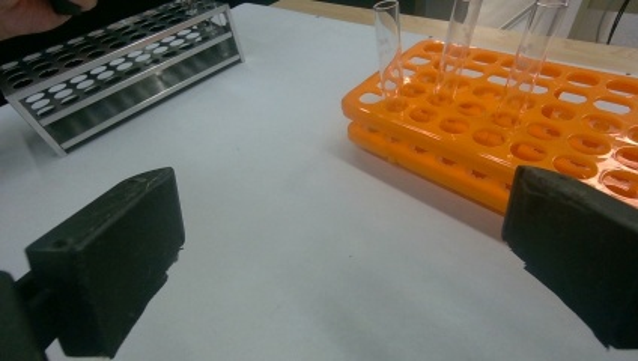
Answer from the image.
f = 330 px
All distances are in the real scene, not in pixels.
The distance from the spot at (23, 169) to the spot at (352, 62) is 37.5 cm.
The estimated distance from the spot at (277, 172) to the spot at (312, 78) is 15.7 cm.
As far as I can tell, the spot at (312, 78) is 38.3 cm from the camera.
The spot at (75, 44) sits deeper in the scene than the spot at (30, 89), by 7.0 cm.
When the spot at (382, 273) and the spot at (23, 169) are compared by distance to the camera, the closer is the spot at (382, 273).
